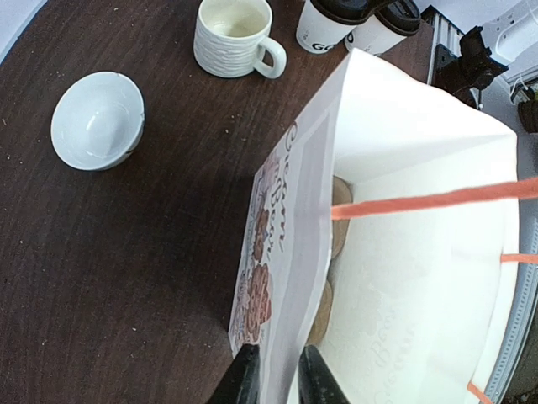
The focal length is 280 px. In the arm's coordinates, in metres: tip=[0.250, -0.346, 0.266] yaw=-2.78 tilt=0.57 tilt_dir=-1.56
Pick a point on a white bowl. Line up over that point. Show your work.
White bowl: pixel (97, 118)
Going straight down, the gripper lands at: (234, 275)
Gap right in the image: about -0.184 m
Gap up in the image: about 0.190 m
Image right, in the arm's axes = (cos(yaw), sin(yaw)) = (cos(-2.78), sin(-2.78)) = (-0.935, -0.354)
Image up, in the arm's axes = (-sin(yaw), cos(yaw)) = (0.354, -0.935)
Move = gap right * image right + gap up * image up = -0.184 * (-0.935, -0.354) + 0.190 * (0.354, -0.935) = (0.239, -0.113) m
New position = tip + move = (0.250, -0.346) + (0.239, -0.113) = (0.489, -0.459) m
Distance to move = sqrt(0.239^2 + (-0.113)^2) = 0.264 m
Lined up already (within 0.02 m)? 0.264 >= 0.02, so no
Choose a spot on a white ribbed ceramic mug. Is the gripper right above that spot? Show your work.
White ribbed ceramic mug: pixel (232, 41)
Going straight down, the gripper lands at: (234, 275)
Gap right in the image: about -0.017 m
Gap up in the image: about 0.263 m
Image right, in the arm's axes = (cos(yaw), sin(yaw)) = (cos(-2.78), sin(-2.78)) = (-0.935, -0.354)
Image up, in the arm's axes = (-sin(yaw), cos(yaw)) = (0.354, -0.935)
Move = gap right * image right + gap up * image up = -0.017 * (-0.935, -0.354) + 0.263 * (0.354, -0.935) = (0.109, -0.240) m
New position = tip + move = (0.250, -0.346) + (0.109, -0.240) = (0.359, -0.586) m
Distance to move = sqrt(0.109^2 + (-0.240)^2) = 0.264 m
Lined up (within 0.02 m)? 0.264 >= 0.02, so no
